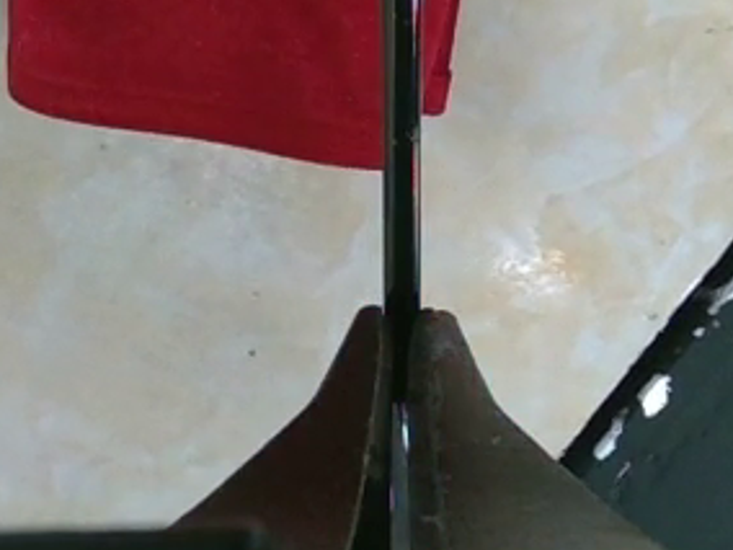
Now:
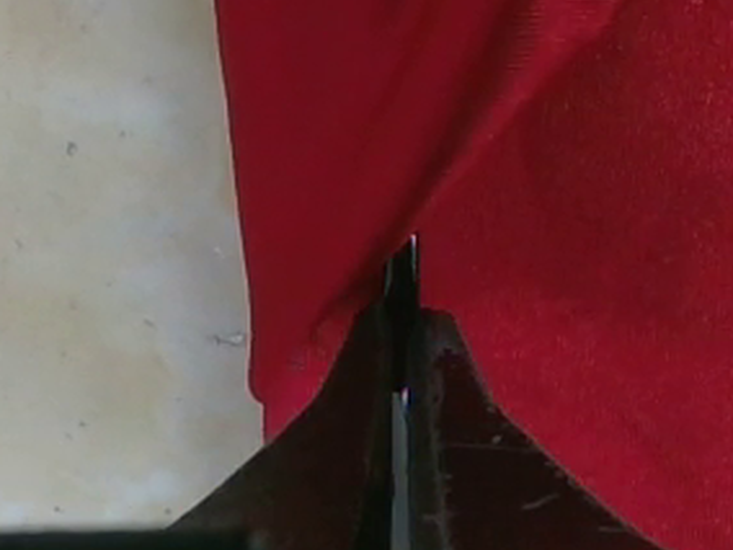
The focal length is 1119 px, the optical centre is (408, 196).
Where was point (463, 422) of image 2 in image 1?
on the gripper
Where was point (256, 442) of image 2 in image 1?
out of view
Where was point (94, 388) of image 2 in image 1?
out of view
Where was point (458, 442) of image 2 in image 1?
on the gripper
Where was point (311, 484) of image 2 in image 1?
on the gripper
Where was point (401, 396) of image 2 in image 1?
on the gripper
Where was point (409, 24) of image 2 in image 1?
out of view
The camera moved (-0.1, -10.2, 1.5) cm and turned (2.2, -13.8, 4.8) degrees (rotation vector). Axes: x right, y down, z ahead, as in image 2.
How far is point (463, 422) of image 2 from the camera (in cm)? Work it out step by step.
Match in image 1: it moves with the camera, so can't triangulate
Depth by eye ≈ 10.3 cm
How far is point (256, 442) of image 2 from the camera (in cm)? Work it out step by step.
Match in image 1: out of view, so can't triangulate
Depth by eye ≈ 19.4 cm
